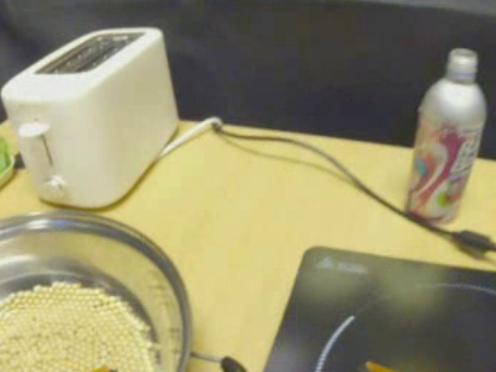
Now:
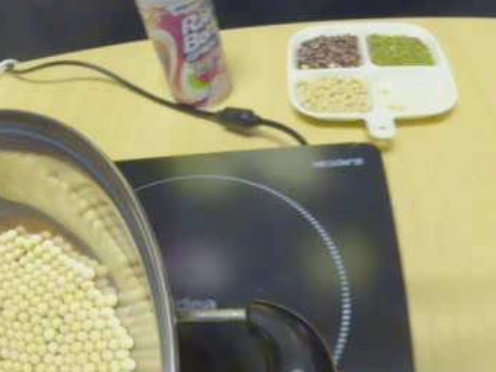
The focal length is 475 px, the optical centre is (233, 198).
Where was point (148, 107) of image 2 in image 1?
[377, 210]
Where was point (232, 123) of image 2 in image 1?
[466, 244]
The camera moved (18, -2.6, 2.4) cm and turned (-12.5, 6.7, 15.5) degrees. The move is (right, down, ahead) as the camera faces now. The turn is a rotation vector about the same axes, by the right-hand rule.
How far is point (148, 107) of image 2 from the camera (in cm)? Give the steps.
In image 1: (377, 210)
Lens distortion: too large to triangulate
Depth by eye ~ 49.8 cm
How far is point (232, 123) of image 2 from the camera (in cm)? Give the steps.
In image 1: (466, 244)
Lens distortion: too large to triangulate
Depth by eye ~ 43.2 cm
